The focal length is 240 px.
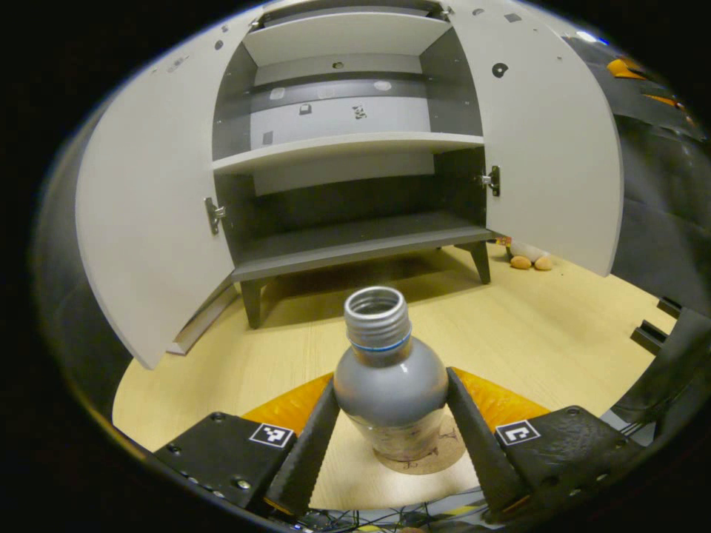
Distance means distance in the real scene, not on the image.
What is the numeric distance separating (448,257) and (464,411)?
512 mm

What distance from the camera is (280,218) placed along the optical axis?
0.548m

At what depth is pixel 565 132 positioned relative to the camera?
0.145 meters

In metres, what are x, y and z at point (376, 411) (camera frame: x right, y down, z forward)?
(0.007, 0.075, 0.089)

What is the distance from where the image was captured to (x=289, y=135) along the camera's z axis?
503 mm

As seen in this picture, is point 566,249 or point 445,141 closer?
point 566,249

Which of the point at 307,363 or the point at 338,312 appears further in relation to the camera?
the point at 338,312

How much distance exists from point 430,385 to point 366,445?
0.163 m

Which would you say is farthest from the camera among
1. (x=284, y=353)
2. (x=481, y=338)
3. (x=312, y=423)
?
(x=284, y=353)

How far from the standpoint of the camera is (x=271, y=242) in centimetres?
45.7

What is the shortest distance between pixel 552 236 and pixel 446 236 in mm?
163

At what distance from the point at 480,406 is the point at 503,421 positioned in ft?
0.056

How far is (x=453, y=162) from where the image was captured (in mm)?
432

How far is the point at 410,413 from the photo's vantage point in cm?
8.7

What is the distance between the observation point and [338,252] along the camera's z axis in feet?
1.127

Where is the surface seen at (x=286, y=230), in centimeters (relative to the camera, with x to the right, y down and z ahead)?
(-16.5, -9.6, 54.3)

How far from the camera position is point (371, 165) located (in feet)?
1.699

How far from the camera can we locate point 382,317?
0.085 meters

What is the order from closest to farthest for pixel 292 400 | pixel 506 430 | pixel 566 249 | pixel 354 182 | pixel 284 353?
pixel 506 430
pixel 292 400
pixel 566 249
pixel 284 353
pixel 354 182

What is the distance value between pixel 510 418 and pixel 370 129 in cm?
65.7

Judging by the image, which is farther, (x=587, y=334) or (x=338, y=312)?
(x=338, y=312)

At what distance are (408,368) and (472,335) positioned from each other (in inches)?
9.88

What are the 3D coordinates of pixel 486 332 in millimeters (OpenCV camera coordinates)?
(186, 110, 290)
